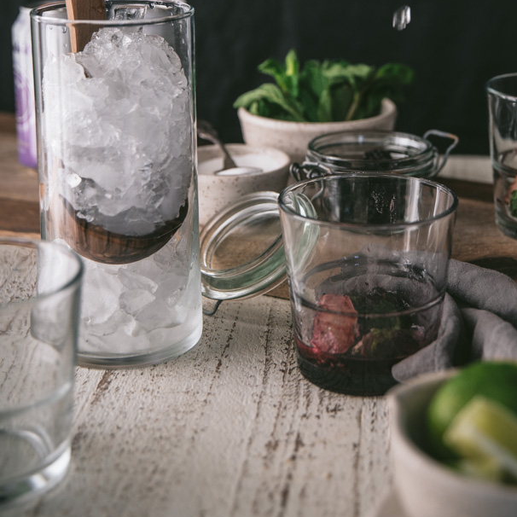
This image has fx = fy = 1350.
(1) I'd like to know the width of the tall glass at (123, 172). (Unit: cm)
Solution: 7.2cm
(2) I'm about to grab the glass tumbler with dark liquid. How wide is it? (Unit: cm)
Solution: It's about 7.6cm across.
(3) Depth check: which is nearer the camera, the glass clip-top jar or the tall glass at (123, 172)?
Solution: The tall glass is in front.
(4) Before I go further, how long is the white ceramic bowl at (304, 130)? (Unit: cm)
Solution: It's 10.4cm long.
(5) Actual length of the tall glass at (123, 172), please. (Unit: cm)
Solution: I make the tall glass at (123, 172) about 17.1cm.
